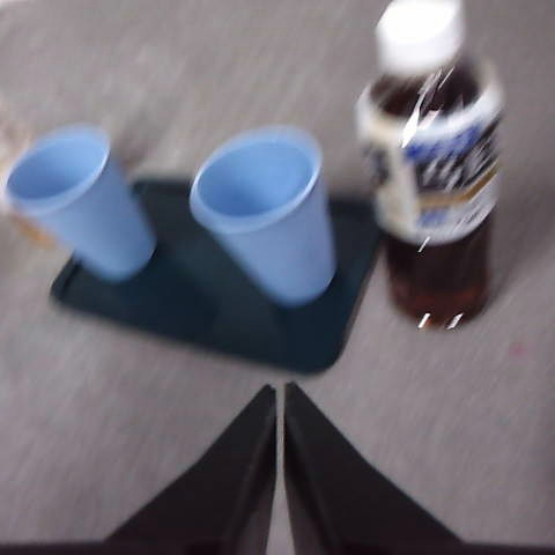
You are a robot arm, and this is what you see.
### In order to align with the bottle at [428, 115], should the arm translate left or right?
With respect to the fingers, the bottle at [428, 115] is located on the right.

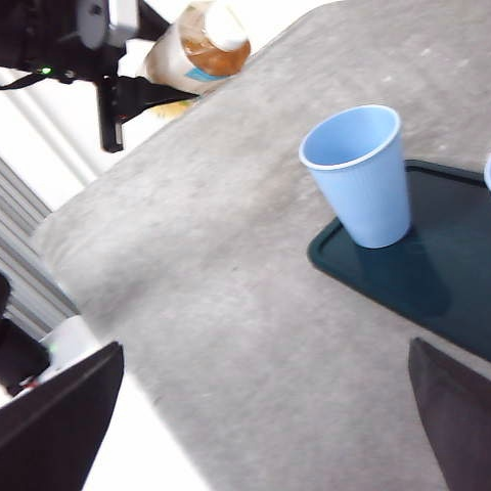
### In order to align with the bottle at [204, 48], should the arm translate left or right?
With respect to the fingers, the bottle at [204, 48] is located on the left.

